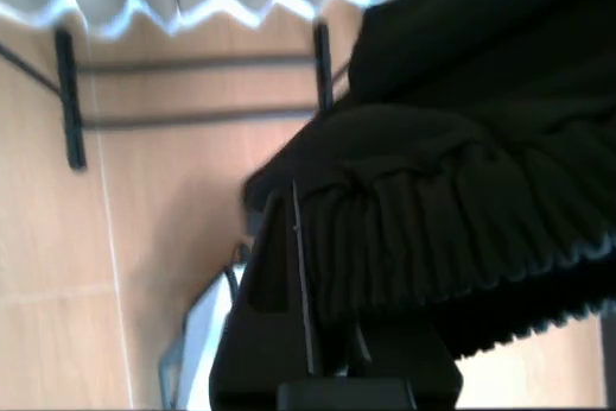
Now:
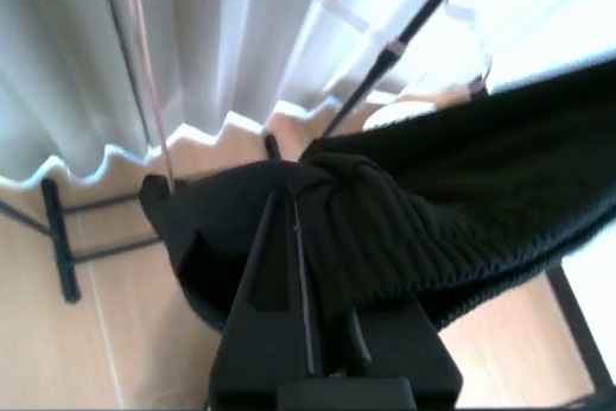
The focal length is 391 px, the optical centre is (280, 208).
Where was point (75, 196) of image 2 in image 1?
[90, 51]
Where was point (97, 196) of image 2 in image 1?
[115, 58]
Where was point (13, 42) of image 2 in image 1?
out of view
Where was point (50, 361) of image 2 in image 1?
[50, 226]
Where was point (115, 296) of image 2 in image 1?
[122, 173]
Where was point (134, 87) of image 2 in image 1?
out of view
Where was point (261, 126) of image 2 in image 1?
[314, 12]
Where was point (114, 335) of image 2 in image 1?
[117, 213]
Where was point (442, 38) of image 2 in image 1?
out of view
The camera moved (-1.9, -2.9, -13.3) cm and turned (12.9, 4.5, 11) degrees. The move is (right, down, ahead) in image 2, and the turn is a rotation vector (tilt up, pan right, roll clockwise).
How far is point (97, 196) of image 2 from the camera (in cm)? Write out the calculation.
Match in image 1: (115, 58)
Lens distortion: small
Corrected for the turn = (115, 58) rotated by (-12.9, -4.5, -11) degrees = (70, 184)
Shift in x = 70 - 97 = -27 px
Pixels from centre = 70 - 280 = -210 px
Depth = (focal length × move right - pixels from centre × move ahead) / shift = (391 × (-1.9) - (-210) × (-13.3)) / (-27) = (-742.9 - 2793) / (-27) = -3535.9 / (-27) = 131.0 cm
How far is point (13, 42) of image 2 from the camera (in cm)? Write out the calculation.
Match in image 1: out of view, so can't triangulate
Estimated depth ≈ 71.7 cm
